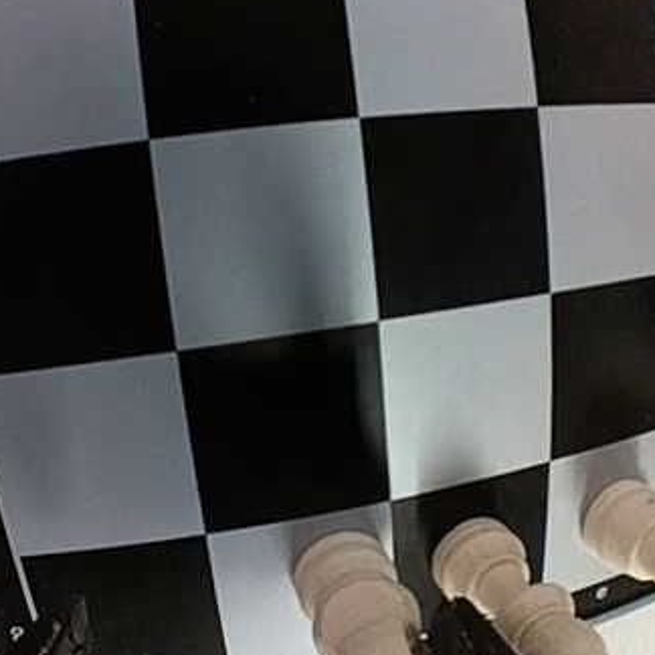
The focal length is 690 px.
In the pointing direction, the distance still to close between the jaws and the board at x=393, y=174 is 1.5 inches.
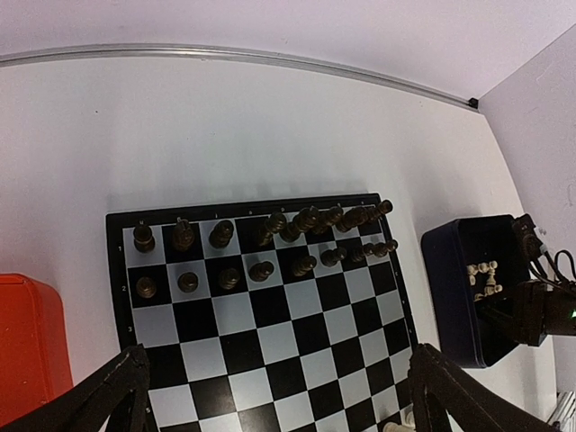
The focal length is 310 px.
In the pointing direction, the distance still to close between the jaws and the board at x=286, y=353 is 4.0 inches.
